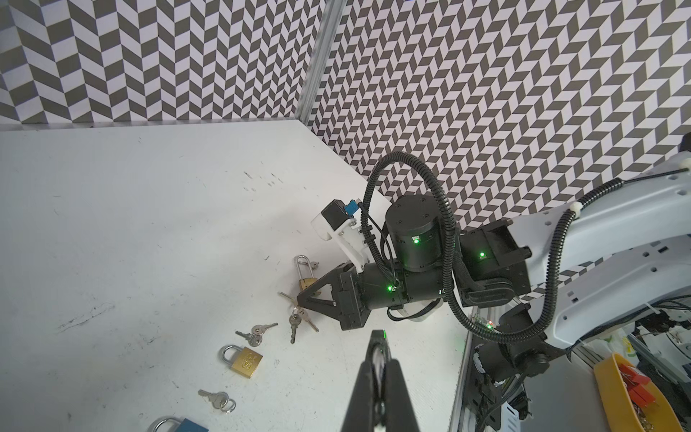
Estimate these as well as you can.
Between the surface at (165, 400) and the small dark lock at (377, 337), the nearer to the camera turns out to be the small dark lock at (377, 337).
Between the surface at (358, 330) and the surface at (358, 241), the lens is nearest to the surface at (358, 241).
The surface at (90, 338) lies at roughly 0.234 metres from the camera.
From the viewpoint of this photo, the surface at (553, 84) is 0.515 metres away.
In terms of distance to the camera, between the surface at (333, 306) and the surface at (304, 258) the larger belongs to the surface at (304, 258).
